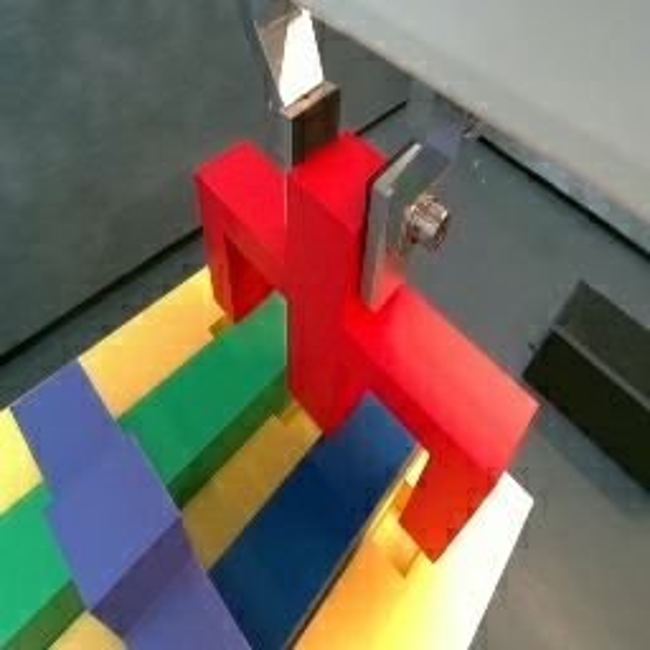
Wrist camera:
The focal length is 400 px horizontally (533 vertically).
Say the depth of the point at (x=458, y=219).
43.7 cm.
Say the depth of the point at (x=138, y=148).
33.3 cm.
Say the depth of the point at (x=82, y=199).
30.9 cm.
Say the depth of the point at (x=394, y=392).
13.7 cm.
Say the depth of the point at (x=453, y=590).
19.5 cm.
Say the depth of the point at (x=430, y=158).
10.7 cm.
